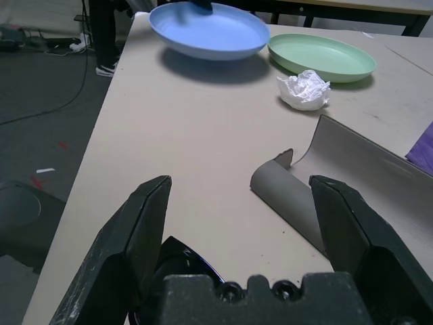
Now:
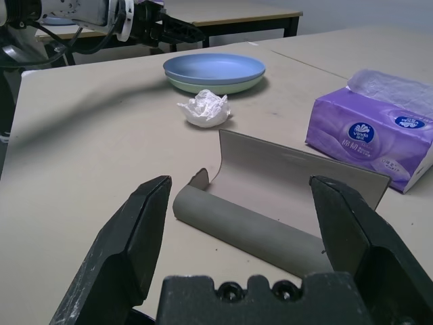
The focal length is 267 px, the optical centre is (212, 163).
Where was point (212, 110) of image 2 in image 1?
[312, 93]
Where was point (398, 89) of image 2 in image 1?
out of view
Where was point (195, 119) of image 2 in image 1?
[290, 98]
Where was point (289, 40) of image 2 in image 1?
[409, 41]
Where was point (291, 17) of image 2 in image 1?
[420, 14]
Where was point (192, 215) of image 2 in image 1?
[269, 191]
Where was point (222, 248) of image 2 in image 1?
[290, 233]
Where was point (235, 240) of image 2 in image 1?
[308, 230]
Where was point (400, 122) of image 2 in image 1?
out of view
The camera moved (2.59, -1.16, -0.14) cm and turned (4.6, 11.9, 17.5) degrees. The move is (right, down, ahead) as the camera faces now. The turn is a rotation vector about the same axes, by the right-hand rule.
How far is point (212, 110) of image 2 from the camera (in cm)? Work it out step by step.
Same point in image 1: (312, 93)
Lens distortion: small
Corrected for the turn = (312, 93) rotated by (-4.6, -11.9, -17.5) degrees = (232, 101)
Disparity in x = 232 - 212 = 20 px
Pixels from centre = 232 - 212 = 20 px
Depth = (focal length × move right - pixels from centre × move ahead) / disparity = (267 × 2.59 - 20 × (-0.14)) / 20 = (691.53 - (-2.8)) / 20 = 694.33 / 20 = 34.7 cm
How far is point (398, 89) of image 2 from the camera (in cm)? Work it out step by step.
Same point in image 1: out of view, so can't triangulate
Depth ≈ 28.8 cm
